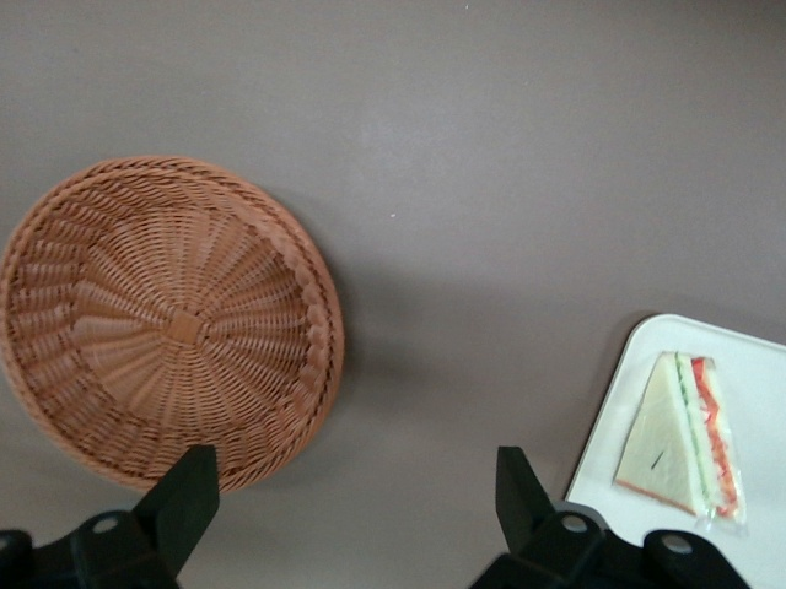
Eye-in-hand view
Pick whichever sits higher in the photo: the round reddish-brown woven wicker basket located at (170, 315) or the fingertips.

the round reddish-brown woven wicker basket located at (170, 315)

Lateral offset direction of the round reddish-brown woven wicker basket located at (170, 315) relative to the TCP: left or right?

left

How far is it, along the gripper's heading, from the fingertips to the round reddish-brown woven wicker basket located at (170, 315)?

roughly 0.273 meters

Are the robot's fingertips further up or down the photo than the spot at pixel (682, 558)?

up

